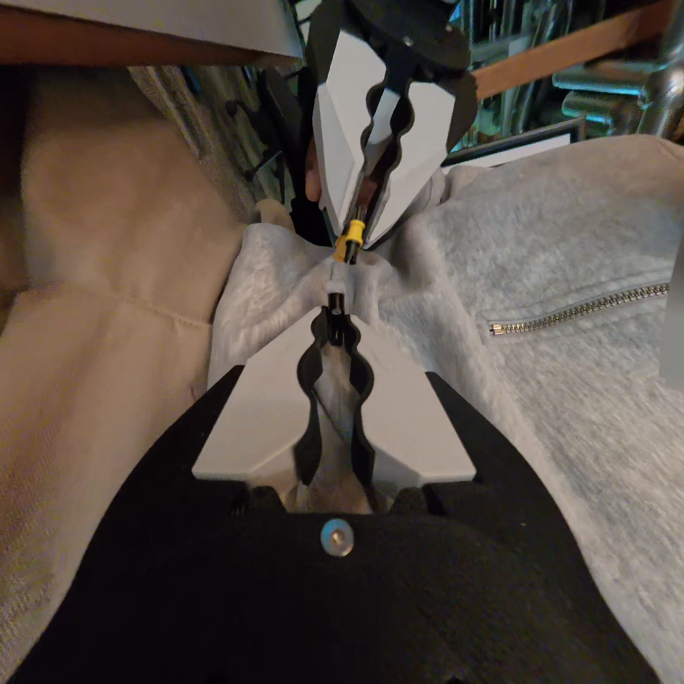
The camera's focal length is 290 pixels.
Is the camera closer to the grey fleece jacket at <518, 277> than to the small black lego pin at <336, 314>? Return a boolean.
False
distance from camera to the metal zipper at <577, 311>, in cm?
About 15.8 cm
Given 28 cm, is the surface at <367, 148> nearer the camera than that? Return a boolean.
True
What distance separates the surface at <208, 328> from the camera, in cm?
About 13.0 cm
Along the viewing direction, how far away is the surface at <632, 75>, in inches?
About 70.9 in
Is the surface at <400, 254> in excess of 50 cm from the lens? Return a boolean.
False
